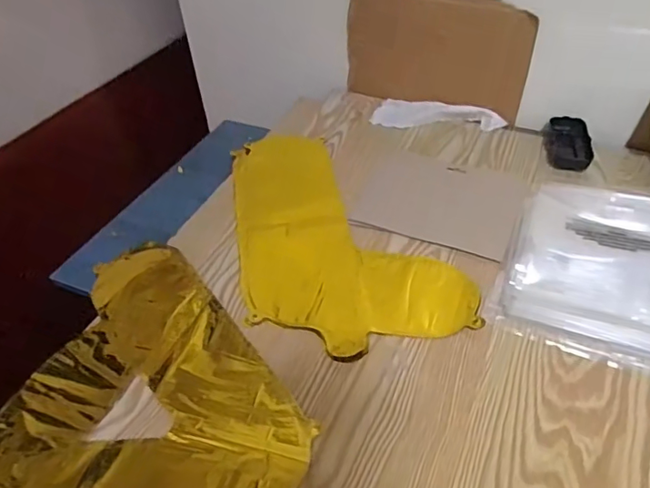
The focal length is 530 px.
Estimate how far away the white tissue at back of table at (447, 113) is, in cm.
80.4
